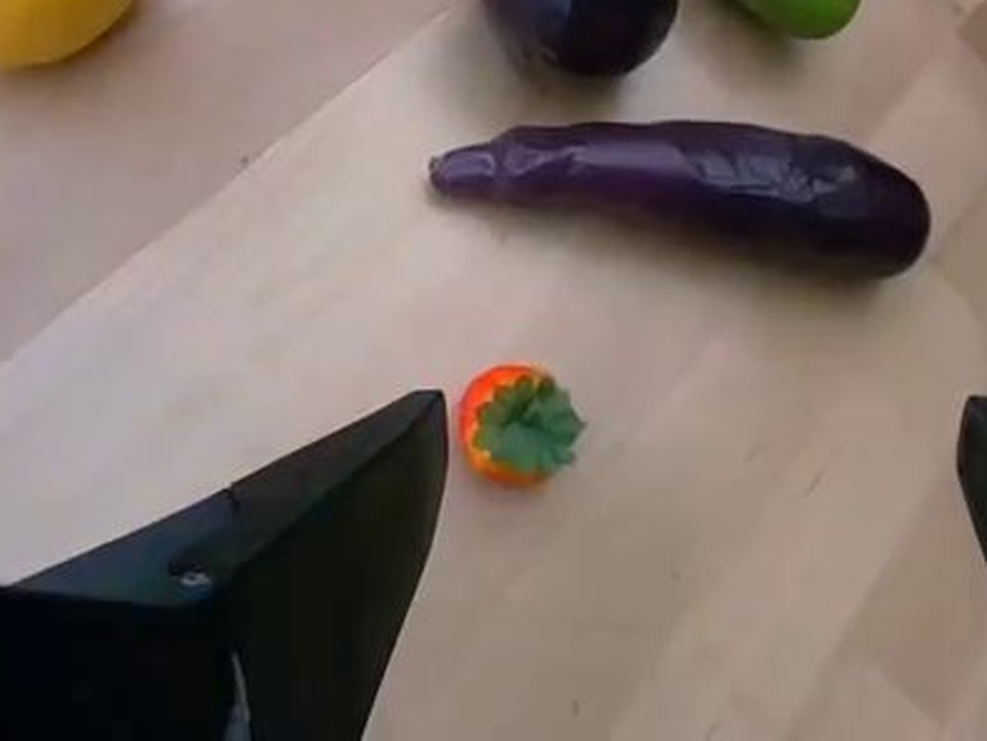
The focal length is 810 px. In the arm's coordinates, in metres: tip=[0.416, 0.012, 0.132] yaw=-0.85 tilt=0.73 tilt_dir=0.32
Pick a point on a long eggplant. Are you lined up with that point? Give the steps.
Long eggplant: pixel (684, 190)
Going straight down, the gripper lands at: (497, 507)
Gap right in the image ≈ 0.048 m
Gap up in the image ≈ 0.094 m
Image right, in the arm's axes = (cos(yaw), sin(yaw)) = (cos(-0.85), sin(-0.85)) = (0.660, -0.751)
Image up, in the arm's axes = (-sin(yaw), cos(yaw)) = (0.751, 0.660)
Move = gap right × image right + gap up × image up = 0.048 × (0.660, -0.751) + 0.094 × (0.751, 0.660) = (0.102, 0.026) m
Target = tip + move = (0.416, 0.012) + (0.102, 0.026) = (0.518, 0.038) m
Distance to move = √(0.102² + 0.026²) = 0.105 m
Lined up (within 0.02 m)? 0.105 ≥ 0.02, so no
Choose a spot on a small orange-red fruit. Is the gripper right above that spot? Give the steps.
Small orange-red fruit: pixel (519, 422)
Going straight down, the gripper lands at: (497, 507)
Gap right in the image ≈ 0.001 m
Gap up in the image ≈ 0.021 m
Image right, in the arm's axes = (cos(yaw), sin(yaw)) = (cos(-0.85), sin(-0.85)) = (0.660, -0.751)
Image up, in the arm's axes = (-sin(yaw), cos(yaw)) = (0.751, 0.660)
Move = gap right × image right + gap up × image up = 0.001 × (0.660, -0.751) + 0.021 × (0.751, 0.660) = (0.016, 0.013) m
Target = tip + move = (0.416, 0.012) + (0.016, 0.013) = (0.432, 0.025) m
Distance to move = √(0.016² + 0.013²) = 0.021 m
Lined up (within 0.02 m)? 0.021 ≥ 0.02, so no
